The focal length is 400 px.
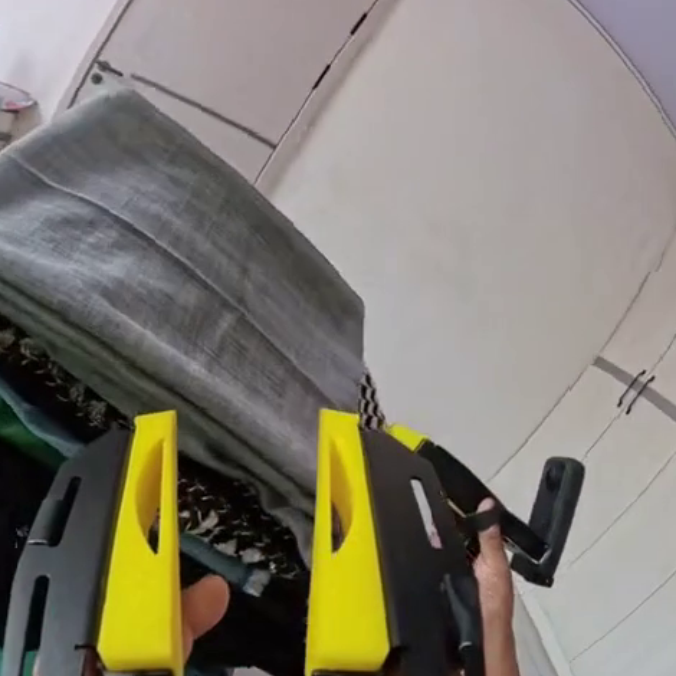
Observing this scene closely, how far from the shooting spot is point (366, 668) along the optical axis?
2.14 inches

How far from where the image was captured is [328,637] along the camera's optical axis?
0.06 m

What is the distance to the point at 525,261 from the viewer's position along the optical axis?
221.2cm

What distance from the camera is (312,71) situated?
1.79 meters

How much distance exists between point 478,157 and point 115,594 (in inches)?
90.59

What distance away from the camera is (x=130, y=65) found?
5.276ft

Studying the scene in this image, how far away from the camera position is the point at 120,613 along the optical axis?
5.3 centimetres

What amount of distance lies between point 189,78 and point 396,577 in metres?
2.21

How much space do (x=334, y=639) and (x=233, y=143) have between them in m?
2.15

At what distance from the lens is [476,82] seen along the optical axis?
6.382 ft

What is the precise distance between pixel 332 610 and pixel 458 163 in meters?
2.23

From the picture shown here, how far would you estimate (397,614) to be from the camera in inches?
2.50

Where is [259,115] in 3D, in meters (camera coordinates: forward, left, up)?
(1.843, 0.330, 1.097)

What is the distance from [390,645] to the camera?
0.191 feet

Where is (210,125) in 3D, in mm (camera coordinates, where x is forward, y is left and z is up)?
(1818, 566, 1062)

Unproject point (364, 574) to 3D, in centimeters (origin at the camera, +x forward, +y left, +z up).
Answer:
(7.1, -0.7, -4.5)
